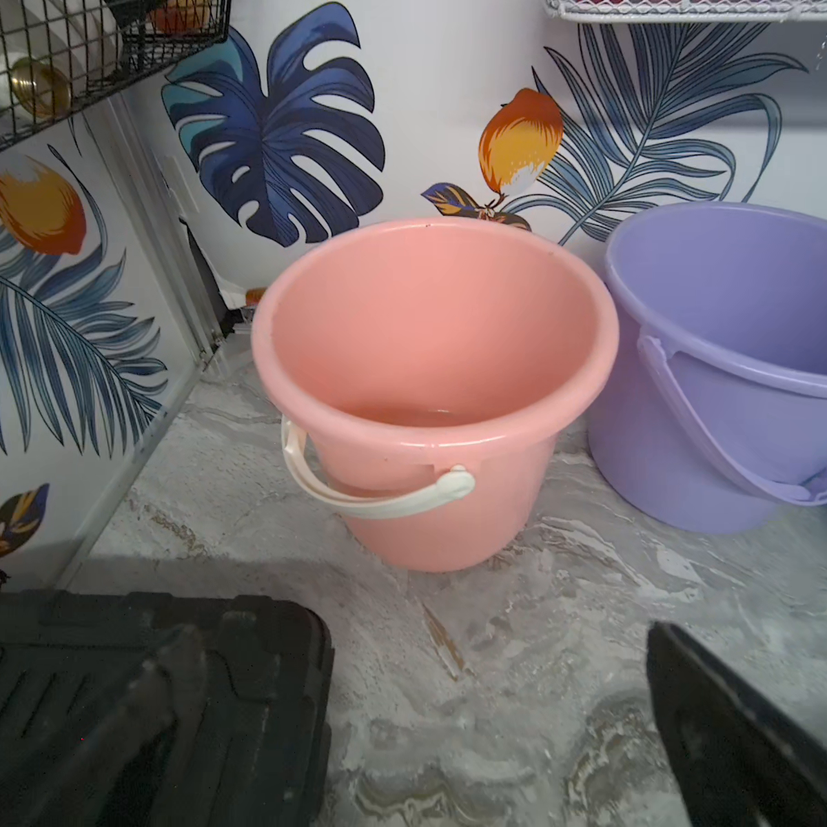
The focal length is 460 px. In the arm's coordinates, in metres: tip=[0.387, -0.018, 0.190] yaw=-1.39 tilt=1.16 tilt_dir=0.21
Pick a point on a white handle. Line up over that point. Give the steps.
White handle: at (453, 486)
Spot straight below the gripper: (451, 753)
Error right in the picture ≈ 0.006 m
Error up in the picture ≈ 0.080 m
Picture right, in the arm's axes = (cos(yaw), sin(yaw)) = (cos(-1.39), sin(-1.39)) = (0.180, -0.984)
Picture up, in the arm's axes = (-sin(yaw), cos(yaw)) = (0.984, 0.180)
Move = error right × picture right + error up × picture up = 0.006 × (0.180, -0.984) + 0.080 × (0.984, 0.180) = (0.080, 0.008) m
Target = tip + move = (0.387, -0.018) + (0.080, 0.008) = (0.467, -0.010) m
Length of the move = √(0.080² + 0.008²) = 0.080 m
Lined up before the move (within 0.02 m)? 0.080 ≥ 0.02, so no
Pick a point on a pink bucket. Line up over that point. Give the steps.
Pink bucket: at (434, 334)
Spot straight below the gripper: (451, 753)
Error right in the picture ≈ -0.005 m
Error up in the picture ≈ 0.249 m
Picture right, in the arm's axes = (cos(yaw), sin(yaw)) = (cos(-1.39), sin(-1.39)) = (0.180, -0.984)
Picture up, in the arm's axes = (-sin(yaw), cos(yaw)) = (0.984, 0.180)
Move = error right × picture right + error up × picture up = -0.005 × (0.180, -0.984) + 0.249 × (0.984, 0.180) = (0.244, 0.050) m
Target = tip + move = (0.387, -0.018) + (0.244, 0.050) = (0.631, 0.032) m
Length of the move = √(0.244² + 0.050²) = 0.249 m
Lined up before the move (within 0.02 m)? 0.249 ≥ 0.02, so no
